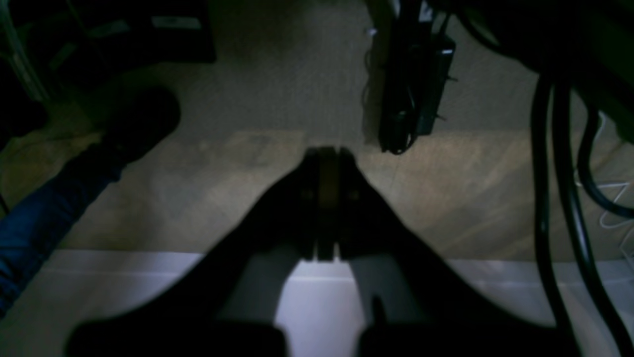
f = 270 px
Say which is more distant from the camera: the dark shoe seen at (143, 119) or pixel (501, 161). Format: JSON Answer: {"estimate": "pixel (501, 161)"}
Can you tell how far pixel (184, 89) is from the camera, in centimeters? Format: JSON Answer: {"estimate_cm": 58}
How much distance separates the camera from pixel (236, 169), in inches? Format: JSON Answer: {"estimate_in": 29}
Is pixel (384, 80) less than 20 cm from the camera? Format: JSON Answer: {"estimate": false}
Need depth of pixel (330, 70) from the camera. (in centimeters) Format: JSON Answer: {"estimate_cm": 54}
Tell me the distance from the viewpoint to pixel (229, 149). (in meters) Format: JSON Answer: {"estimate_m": 0.69}
